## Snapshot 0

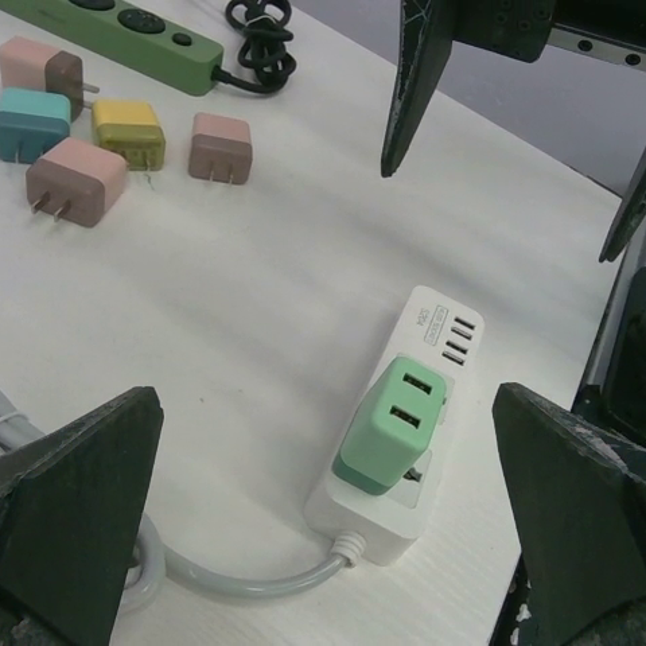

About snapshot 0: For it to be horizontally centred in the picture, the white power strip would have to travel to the left.
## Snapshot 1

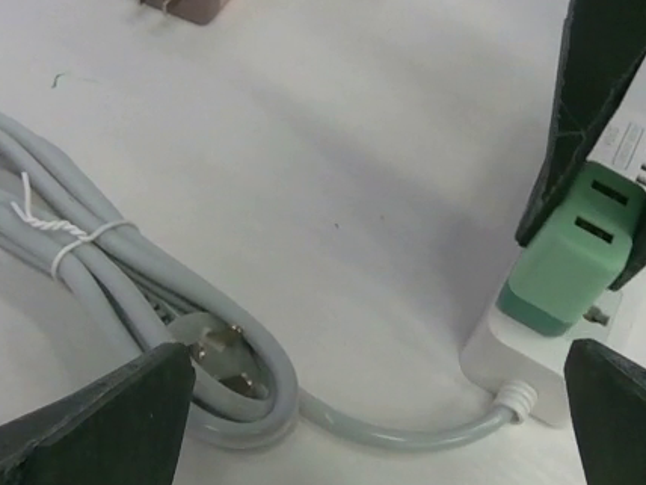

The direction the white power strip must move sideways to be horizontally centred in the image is left.
